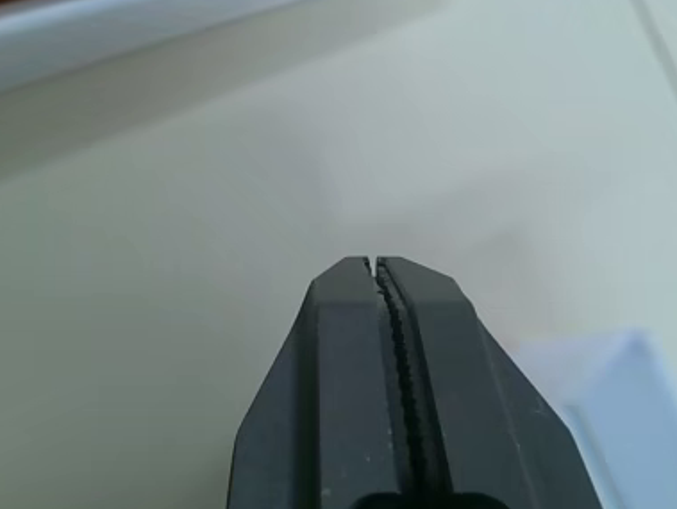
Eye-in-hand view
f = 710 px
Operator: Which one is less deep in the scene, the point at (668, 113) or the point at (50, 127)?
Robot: The point at (50, 127), by the look of it.
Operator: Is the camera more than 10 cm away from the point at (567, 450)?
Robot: No
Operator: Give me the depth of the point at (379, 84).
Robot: I'd say 13.6 cm.
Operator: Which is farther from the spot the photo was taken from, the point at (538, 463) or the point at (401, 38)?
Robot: It's the point at (401, 38).
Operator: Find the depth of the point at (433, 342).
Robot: 7.2 cm, roughly.
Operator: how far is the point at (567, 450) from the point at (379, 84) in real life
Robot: Estimated: 8.7 cm.
